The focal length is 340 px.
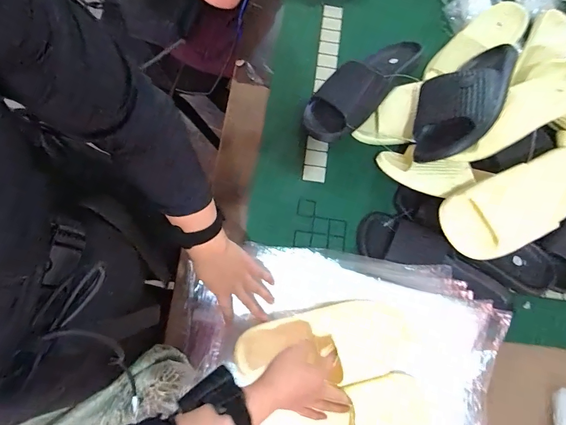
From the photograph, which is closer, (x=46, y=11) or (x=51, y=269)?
(x=46, y=11)

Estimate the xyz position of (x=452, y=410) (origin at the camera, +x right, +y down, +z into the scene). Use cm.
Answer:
(25.1, 29.2, 51.0)

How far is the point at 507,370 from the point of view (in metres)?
0.57

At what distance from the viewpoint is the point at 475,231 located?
483 millimetres

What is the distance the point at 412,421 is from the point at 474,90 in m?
0.48

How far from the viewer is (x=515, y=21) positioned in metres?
0.66

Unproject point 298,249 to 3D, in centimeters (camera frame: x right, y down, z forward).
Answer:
(2.5, 6.1, 56.7)

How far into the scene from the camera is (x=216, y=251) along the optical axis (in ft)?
1.49

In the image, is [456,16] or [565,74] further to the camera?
[456,16]

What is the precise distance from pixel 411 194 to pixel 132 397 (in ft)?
1.74

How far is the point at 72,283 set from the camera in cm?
29.4

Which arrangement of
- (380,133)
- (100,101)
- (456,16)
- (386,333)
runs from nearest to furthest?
(100,101)
(386,333)
(380,133)
(456,16)

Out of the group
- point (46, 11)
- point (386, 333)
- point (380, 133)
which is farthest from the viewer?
point (380, 133)

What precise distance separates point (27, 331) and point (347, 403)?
388mm

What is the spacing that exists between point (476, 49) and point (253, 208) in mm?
493

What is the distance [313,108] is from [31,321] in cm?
50.0

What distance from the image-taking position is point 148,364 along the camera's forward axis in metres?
0.50

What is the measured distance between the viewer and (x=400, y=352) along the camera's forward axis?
1.745ft

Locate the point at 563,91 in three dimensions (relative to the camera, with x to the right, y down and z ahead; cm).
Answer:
(43.6, -18.8, 53.6)

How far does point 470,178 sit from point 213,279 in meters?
0.41

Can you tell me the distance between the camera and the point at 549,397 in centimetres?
54.2

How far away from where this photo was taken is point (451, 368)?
518 millimetres

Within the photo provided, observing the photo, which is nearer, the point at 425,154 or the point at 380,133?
the point at 425,154
